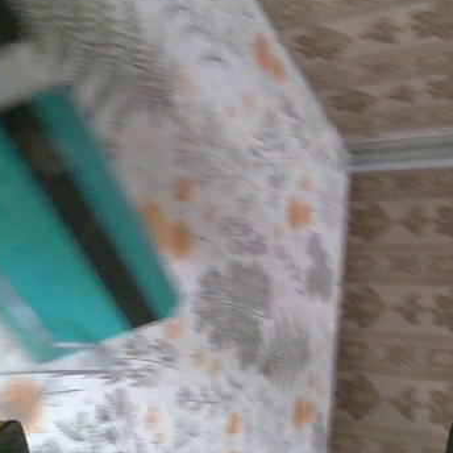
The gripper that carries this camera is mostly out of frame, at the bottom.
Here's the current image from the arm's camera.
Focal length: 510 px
**Question:** Given the gripper's current pointing direction, how far ahead of the fingertips is the teal card near (24, 241)? In mm, please.
**Answer:** 68

